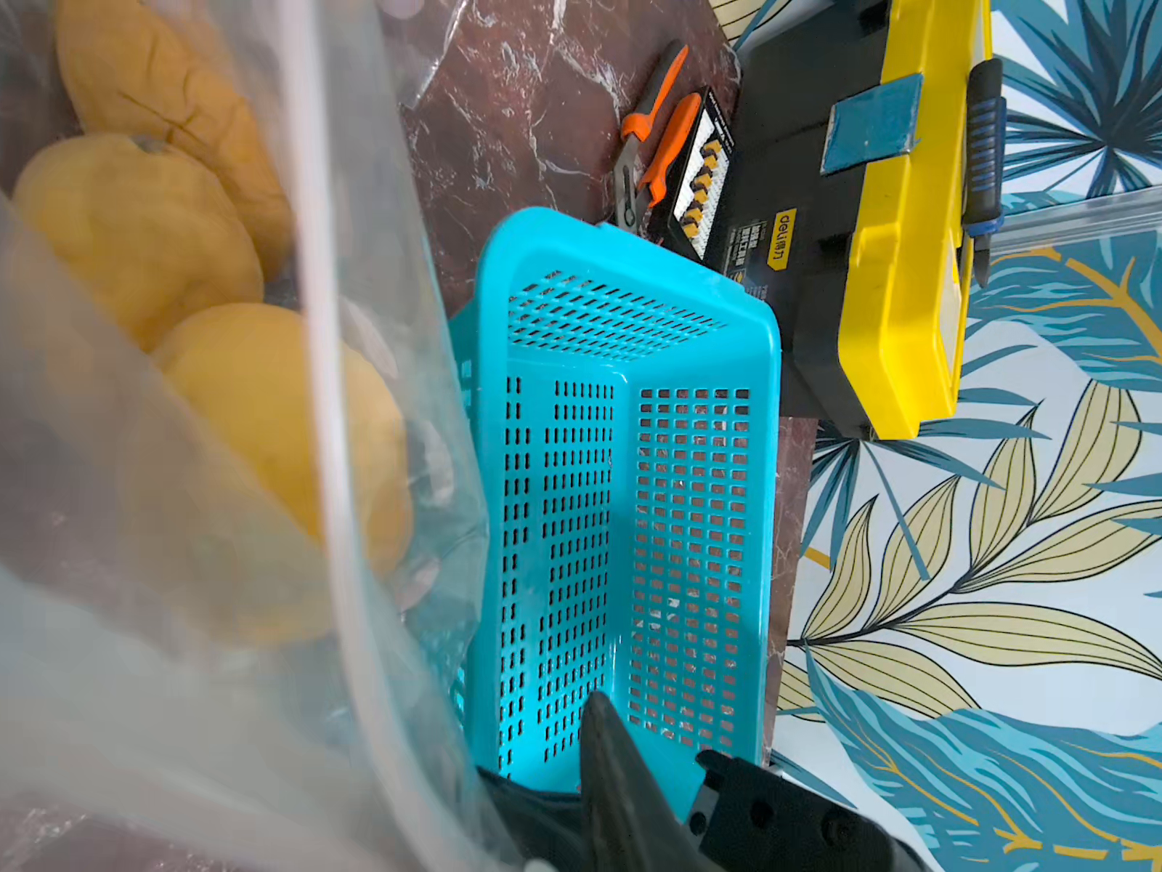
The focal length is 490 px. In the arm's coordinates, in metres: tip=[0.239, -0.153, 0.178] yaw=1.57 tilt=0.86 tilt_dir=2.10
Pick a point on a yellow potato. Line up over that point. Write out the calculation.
Yellow potato: at (131, 210)
Going straight down, the gripper lands at: (241, 540)
Error right in the picture ≈ -0.039 m
Error up in the picture ≈ 0.106 m
Picture right, in the arm's axes = (cos(yaw), sin(yaw)) = (cos(1.57), sin(1.57)) = (0.001, 1.000)
Picture up, in the arm's axes = (-sin(yaw), cos(yaw)) = (-1.000, 0.001)
Move = error right × picture right + error up × picture up = -0.039 × (0.001, 1.000) + 0.106 × (-1.000, 0.001) = (-0.106, -0.039) m
Goal = tip + move = (0.239, -0.153) + (-0.106, -0.039) = (0.133, -0.192) m
Length of the move = √((-0.106)² + (-0.039)²) = 0.113 m
Lined up before the move (within 0.02 m)? 0.113 ≥ 0.02, so no
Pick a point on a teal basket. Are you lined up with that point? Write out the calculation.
Teal basket: at (673, 458)
Going straight down, the gripper lands at: (241, 540)
Error right in the picture ≈ 0.282 m
Error up in the picture ≈ 0.011 m
Picture right, in the arm's axes = (cos(yaw), sin(yaw)) = (cos(1.57), sin(1.57)) = (0.001, 1.000)
Picture up, in the arm's axes = (-sin(yaw), cos(yaw)) = (-1.000, 0.001)
Move = error right × picture right + error up × picture up = 0.282 × (0.001, 1.000) + 0.011 × (-1.000, 0.001) = (-0.011, 0.282) m
Goal = tip + move = (0.239, -0.153) + (-0.011, 0.282) = (0.228, 0.129) m
Length of the move = √((-0.011)² + 0.282²) = 0.282 m
Lined up (within 0.02 m)? 0.282 ≥ 0.02, so no
